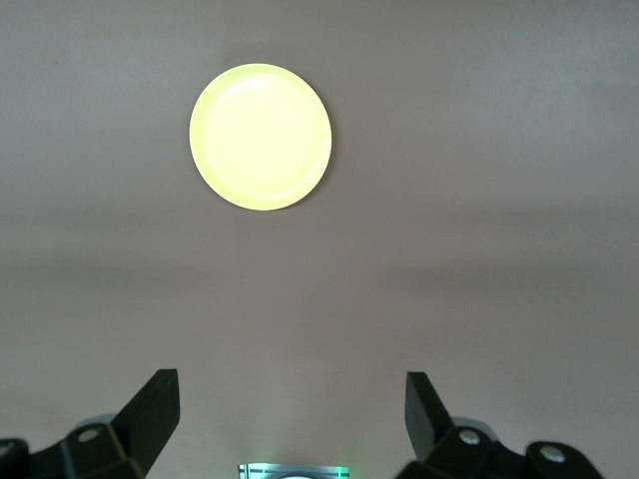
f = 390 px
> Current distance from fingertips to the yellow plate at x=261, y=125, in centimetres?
41.1 centimetres.
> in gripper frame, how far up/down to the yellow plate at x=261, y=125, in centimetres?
17.1 centimetres up.
